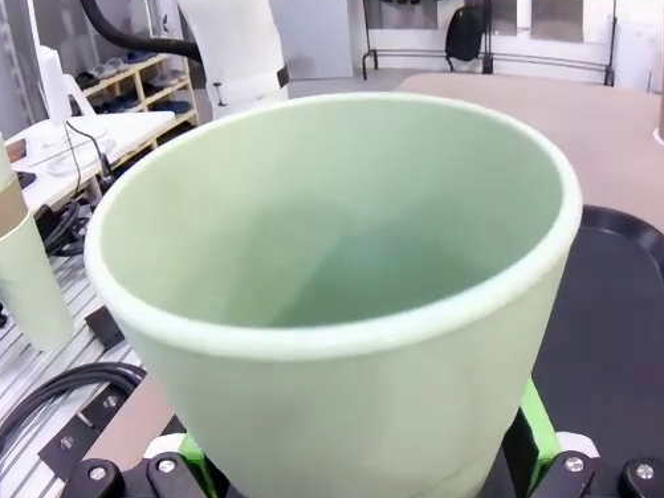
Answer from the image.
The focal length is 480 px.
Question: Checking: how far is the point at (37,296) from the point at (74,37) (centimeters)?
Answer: about 314.0 centimetres

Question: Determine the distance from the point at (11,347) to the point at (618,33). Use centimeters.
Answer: about 377.6 centimetres

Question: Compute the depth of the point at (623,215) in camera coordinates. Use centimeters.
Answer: about 30.9 centimetres

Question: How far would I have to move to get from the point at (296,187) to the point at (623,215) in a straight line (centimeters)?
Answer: about 29.2 centimetres

